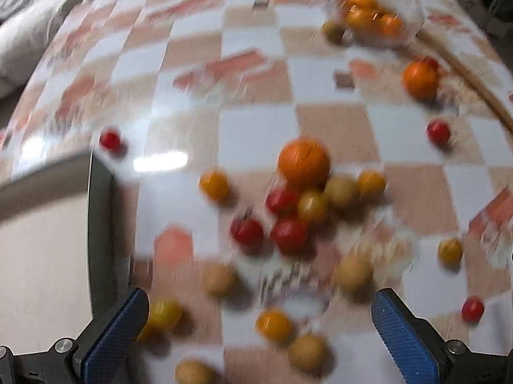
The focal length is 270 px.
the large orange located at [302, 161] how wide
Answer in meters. 0.04 meters
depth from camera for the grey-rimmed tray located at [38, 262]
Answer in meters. 0.18 meters
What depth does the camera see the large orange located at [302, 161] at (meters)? 0.17 meters
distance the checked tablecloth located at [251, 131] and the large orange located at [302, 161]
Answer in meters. 0.06 meters
